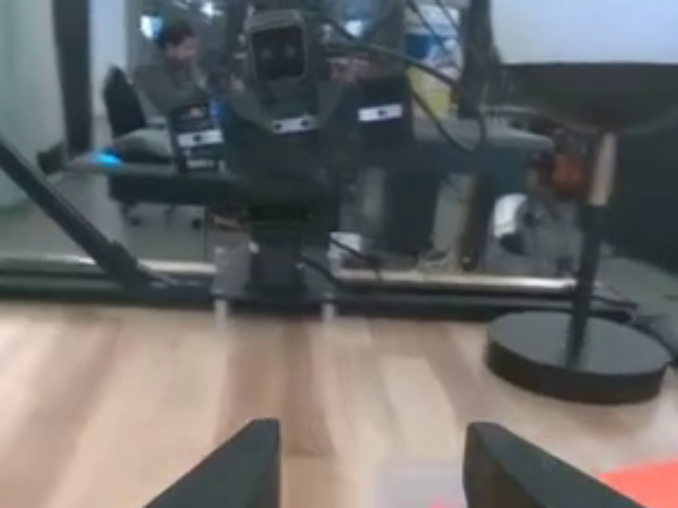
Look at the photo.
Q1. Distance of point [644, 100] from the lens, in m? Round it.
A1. around 0.56 meters

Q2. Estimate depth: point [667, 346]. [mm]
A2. around 695 millimeters

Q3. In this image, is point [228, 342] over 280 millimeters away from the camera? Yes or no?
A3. yes

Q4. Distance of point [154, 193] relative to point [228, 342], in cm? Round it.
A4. around 57 centimeters

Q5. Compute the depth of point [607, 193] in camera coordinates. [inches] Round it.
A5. around 25 inches

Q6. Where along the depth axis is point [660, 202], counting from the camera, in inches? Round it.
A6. around 152 inches

